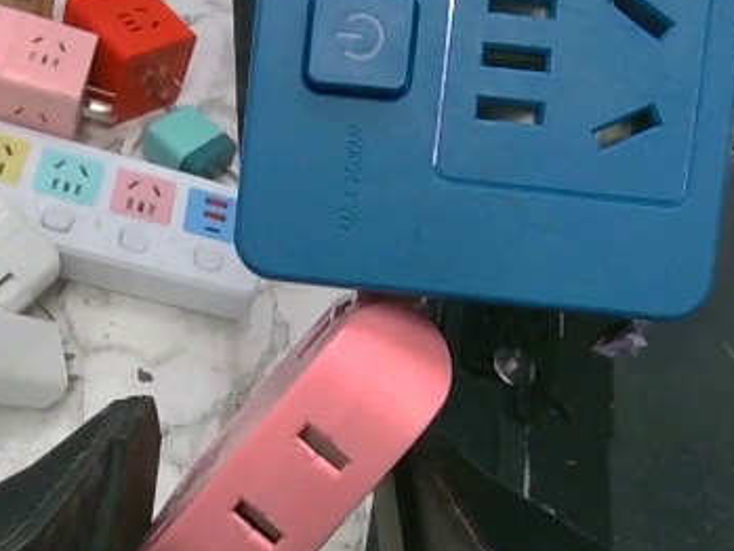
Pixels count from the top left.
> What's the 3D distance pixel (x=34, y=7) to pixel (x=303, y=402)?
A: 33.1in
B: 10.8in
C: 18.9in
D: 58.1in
C
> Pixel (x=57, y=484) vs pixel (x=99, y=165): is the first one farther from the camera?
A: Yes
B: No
B
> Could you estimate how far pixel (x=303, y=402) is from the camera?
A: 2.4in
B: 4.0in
B
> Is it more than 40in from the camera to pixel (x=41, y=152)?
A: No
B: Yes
A
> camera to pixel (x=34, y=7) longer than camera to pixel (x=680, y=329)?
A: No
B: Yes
A
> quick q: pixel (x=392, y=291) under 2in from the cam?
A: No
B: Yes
A
